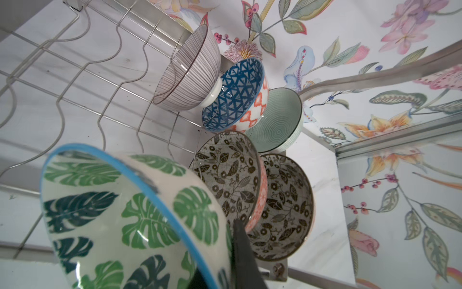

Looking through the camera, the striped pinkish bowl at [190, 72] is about 16.3 cm away.
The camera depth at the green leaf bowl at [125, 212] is 11.7 cm.
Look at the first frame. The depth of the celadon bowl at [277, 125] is 24.9 cm.
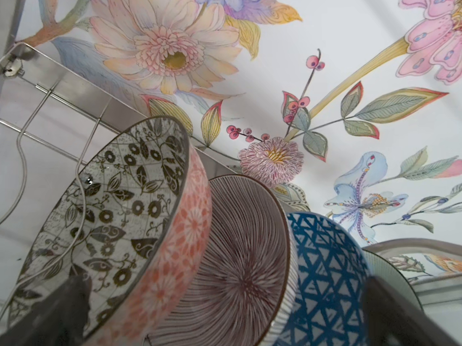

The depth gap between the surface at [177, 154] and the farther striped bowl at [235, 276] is 4.6 cm.
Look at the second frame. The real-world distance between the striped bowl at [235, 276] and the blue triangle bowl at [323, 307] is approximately 8.4 cm.
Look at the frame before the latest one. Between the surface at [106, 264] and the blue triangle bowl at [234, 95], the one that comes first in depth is the surface at [106, 264].
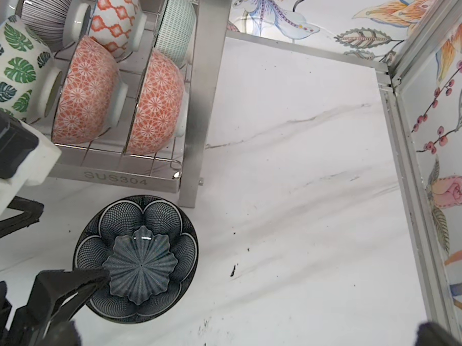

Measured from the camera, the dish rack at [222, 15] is 20.6 cm away.
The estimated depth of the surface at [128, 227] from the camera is 37.6 cm.
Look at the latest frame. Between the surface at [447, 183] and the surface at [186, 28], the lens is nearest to the surface at [186, 28].
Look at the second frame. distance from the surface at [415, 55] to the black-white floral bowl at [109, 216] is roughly 29.3 cm
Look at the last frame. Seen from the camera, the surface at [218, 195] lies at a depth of 44.3 cm.
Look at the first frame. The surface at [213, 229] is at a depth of 6.3 cm.
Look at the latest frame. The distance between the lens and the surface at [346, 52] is 63.6 cm.
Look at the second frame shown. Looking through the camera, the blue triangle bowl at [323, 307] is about 24.7 cm away.
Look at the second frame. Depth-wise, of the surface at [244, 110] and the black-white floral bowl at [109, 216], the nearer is the black-white floral bowl at [109, 216].
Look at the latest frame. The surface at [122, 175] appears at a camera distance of 36.4 cm.
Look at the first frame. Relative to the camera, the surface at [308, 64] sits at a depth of 36.4 cm.
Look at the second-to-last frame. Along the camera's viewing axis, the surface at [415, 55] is 25.6 cm out.
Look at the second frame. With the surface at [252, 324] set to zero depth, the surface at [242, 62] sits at 7.7 cm.
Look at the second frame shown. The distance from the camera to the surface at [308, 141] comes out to 35.0 cm.
